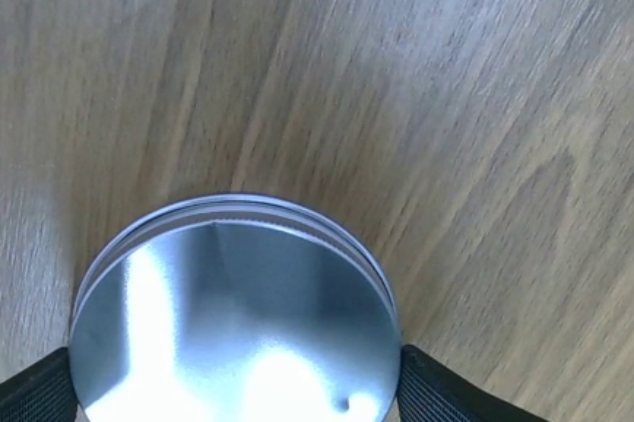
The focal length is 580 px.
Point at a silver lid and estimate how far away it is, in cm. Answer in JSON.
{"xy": [237, 338], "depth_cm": 13.2}
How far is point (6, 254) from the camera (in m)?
0.139
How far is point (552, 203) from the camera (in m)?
0.134
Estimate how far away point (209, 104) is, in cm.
12.3
